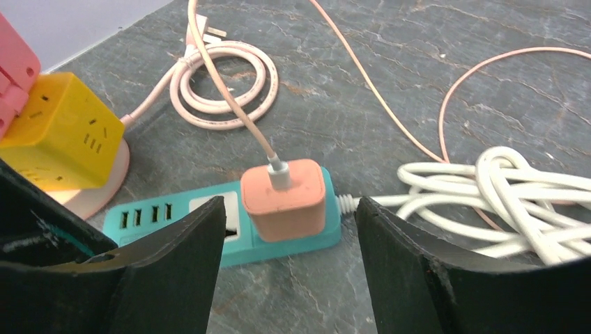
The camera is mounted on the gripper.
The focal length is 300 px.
Query: Answer false or true: in the wrist camera view, the gripper is to the right of the teal power strip at <134, 219>.
Result: True
Query: Suppose the picture is mirrored top-to-bottom. Is the teal power strip at <134, 219> then to the right or left of the beige adapter at <286, 211>?
Result: Left
